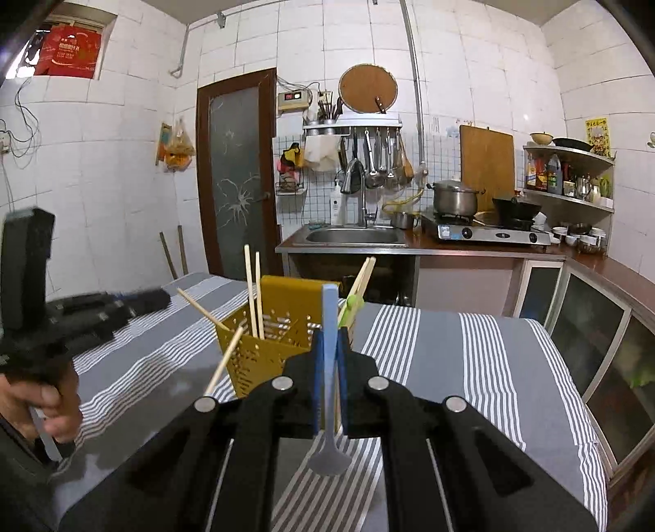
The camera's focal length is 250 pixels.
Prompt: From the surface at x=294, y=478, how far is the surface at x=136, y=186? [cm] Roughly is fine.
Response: 178 centimeters.

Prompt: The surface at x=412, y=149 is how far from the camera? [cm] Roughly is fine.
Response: 136 centimeters.

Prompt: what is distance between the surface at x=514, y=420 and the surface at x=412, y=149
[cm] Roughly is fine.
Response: 150 centimeters.

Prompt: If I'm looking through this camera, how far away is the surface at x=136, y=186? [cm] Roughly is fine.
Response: 124 centimeters.

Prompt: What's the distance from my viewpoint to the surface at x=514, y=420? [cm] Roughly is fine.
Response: 22 centimeters.

